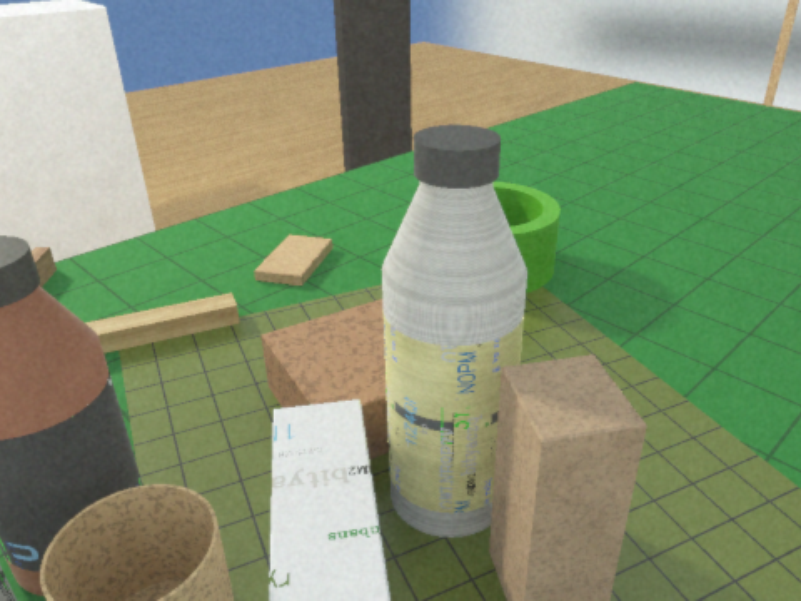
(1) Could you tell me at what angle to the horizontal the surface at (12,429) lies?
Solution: 89 deg
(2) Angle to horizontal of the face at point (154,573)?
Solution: 88 deg
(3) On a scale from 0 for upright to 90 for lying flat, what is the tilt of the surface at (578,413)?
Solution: 90 deg
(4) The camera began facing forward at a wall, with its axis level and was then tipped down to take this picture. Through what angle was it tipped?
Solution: 30 deg
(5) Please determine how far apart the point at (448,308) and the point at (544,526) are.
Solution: 3.1 inches
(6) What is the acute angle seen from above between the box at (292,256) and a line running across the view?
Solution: 75 deg
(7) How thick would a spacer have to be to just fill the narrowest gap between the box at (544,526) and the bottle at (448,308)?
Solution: 0.5 inches
